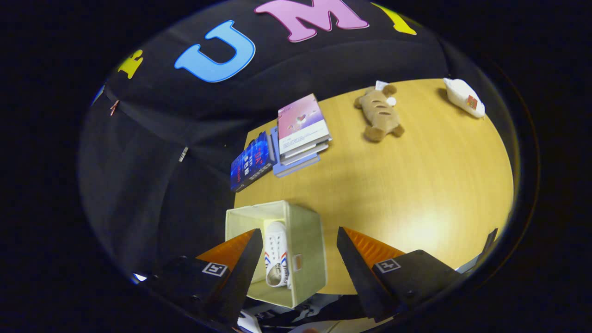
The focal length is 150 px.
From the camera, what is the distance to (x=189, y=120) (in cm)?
73.9

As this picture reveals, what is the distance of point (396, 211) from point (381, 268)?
30.9 centimetres

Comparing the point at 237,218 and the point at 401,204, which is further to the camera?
the point at 237,218

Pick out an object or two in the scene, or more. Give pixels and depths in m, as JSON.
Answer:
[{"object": "dark blue book", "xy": [251, 160], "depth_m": 0.583}, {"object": "brown plush toy", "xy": [379, 113], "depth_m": 0.367}, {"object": "wooden counter", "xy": [416, 184], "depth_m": 0.297}, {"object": "storage box", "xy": [307, 231], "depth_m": 0.309}]

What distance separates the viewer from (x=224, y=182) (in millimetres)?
1020

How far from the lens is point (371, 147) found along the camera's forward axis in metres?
0.411

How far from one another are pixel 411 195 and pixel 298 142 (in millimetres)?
354

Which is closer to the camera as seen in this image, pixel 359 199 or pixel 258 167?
pixel 359 199

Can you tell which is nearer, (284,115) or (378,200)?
(378,200)

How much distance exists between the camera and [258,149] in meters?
0.584

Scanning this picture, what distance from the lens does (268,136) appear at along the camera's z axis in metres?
0.596

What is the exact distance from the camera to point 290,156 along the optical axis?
469mm

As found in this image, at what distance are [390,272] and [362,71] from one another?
0.747m

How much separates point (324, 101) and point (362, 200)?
51.9 centimetres

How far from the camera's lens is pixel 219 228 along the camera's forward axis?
0.883 m

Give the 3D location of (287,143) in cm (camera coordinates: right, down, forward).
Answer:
(-3.6, -10.4, 45.8)

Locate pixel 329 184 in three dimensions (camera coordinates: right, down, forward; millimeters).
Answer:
(88, 41, 438)

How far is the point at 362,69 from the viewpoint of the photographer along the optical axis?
1.532 ft
